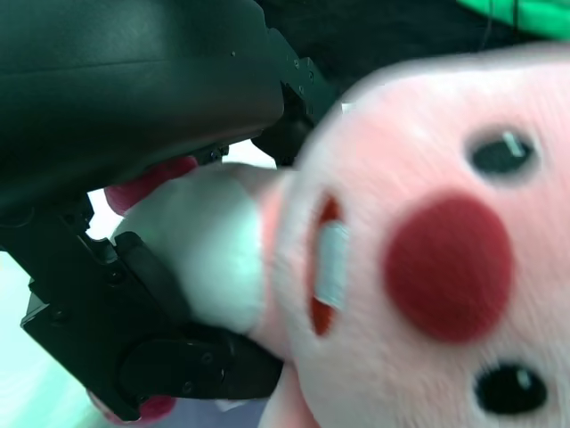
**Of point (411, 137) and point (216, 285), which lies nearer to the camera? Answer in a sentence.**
Point (411, 137) is nearer the lens.

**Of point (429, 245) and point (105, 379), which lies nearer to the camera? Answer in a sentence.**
Point (429, 245) is nearer the lens.

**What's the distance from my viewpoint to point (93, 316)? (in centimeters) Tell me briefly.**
7.6 centimetres from the camera.

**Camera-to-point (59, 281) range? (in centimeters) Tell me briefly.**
Somewhere near 7.3 centimetres.

